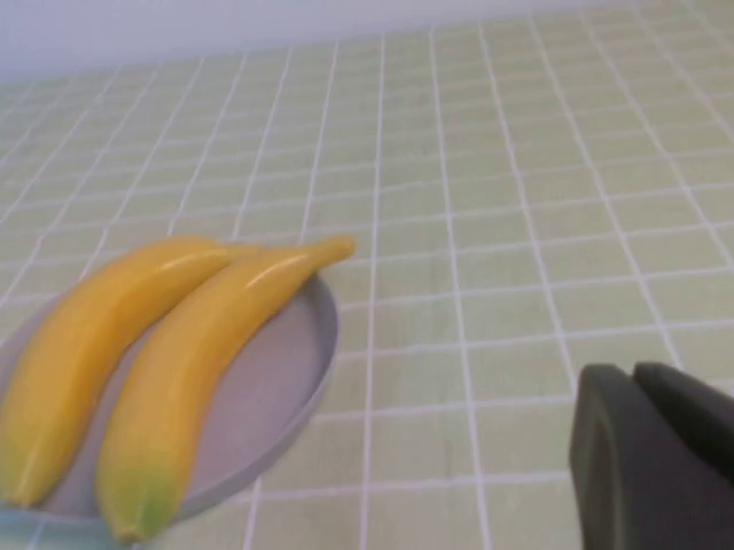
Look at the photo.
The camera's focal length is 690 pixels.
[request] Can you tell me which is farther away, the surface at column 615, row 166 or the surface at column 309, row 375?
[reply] The surface at column 615, row 166
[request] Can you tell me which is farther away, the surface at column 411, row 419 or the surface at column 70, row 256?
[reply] The surface at column 70, row 256
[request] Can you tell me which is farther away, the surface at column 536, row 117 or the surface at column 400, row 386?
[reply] The surface at column 536, row 117
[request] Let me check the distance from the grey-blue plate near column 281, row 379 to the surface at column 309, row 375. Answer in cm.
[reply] 1.5 centimeters
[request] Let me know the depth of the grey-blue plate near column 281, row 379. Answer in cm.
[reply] 37.3 centimeters
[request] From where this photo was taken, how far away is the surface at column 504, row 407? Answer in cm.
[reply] 33.8 centimeters
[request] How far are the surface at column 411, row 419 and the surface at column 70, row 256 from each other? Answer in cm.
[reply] 30.3 centimeters
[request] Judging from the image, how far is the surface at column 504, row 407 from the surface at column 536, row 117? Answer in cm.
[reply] 32.1 centimeters
